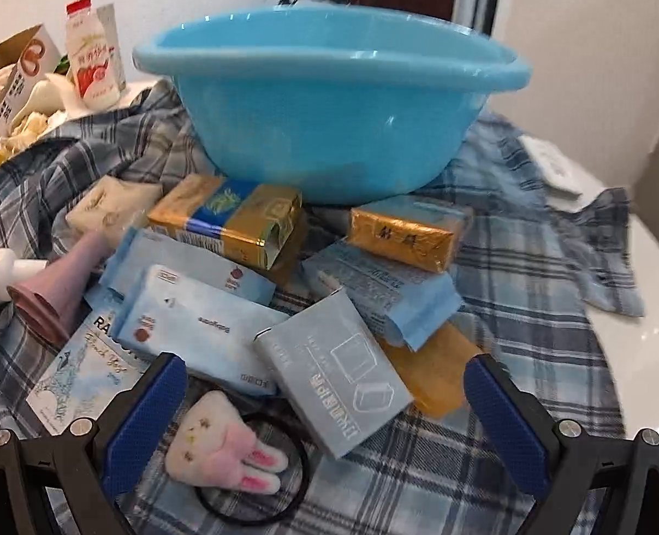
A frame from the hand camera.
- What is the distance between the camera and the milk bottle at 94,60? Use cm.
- 32.4 cm.
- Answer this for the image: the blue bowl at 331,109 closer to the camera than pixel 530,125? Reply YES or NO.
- YES.
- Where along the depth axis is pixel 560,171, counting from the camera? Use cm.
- 28.1 cm.
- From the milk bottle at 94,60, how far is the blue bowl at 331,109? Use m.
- 0.443 m.
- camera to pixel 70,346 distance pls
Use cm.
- 13.9 cm.
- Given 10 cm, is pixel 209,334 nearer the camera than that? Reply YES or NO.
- NO.
